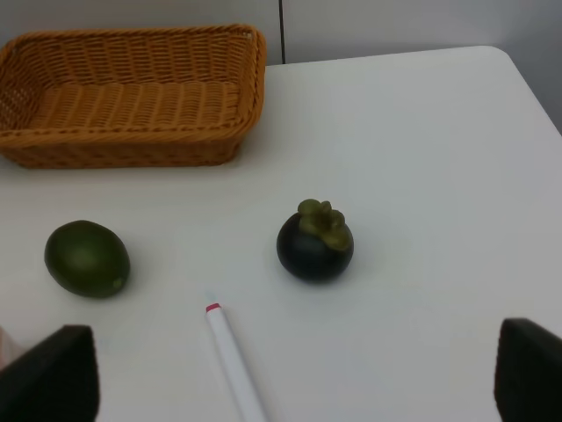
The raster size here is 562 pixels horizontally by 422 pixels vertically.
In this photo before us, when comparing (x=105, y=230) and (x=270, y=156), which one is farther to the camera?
(x=270, y=156)

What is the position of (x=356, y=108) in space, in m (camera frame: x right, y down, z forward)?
(0.085, -0.117, 0.585)

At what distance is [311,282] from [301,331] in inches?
1.80

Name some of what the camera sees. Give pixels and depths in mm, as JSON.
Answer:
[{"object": "marker", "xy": [235, 360], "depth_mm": 382}, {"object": "tan-orange basket", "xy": [133, 145], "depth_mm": 500}, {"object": "mangosteen", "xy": [315, 242], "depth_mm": 403}]

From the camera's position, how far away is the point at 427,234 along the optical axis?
18.27 inches

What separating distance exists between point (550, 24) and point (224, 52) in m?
0.38

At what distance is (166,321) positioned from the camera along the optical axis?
0.42 m

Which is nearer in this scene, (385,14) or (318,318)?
(318,318)

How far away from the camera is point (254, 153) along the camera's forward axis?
54.8cm

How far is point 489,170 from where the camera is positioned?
51.0cm

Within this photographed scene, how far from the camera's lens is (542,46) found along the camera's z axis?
2.119 feet

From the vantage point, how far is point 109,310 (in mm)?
433

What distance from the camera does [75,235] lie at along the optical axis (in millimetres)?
414

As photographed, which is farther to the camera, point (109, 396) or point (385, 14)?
point (385, 14)

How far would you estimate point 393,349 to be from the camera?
0.40 meters

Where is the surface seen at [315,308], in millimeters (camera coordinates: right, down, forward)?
(29, 75, 422)

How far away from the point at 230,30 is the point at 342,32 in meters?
0.14

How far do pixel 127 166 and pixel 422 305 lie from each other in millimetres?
318
